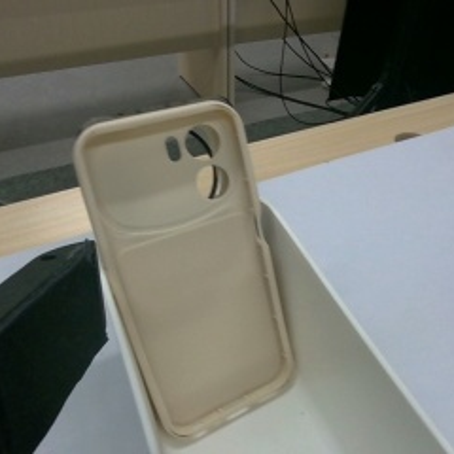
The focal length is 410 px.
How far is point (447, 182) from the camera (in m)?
0.425
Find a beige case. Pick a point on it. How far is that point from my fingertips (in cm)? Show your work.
Where the fingertips would meet: pixel (295, 254), depth ~ 11.4 cm
Beige case: pixel (161, 161), depth ~ 20.3 cm
Ahead = object depth - fingertip depth = 20.3 - 11.4 = 8.9 cm
Right of the fingertips ~ -5.8 cm
Down from the fingertips ~ -4.0 cm
Total distance = sqrt(ahead**2 + right**2 + down**2) = sqrt(8.9**2 + (-5.8)**2 + (-4.0)**2) = 11.4 cm
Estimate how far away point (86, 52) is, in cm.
145.3
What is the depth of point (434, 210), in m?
0.389
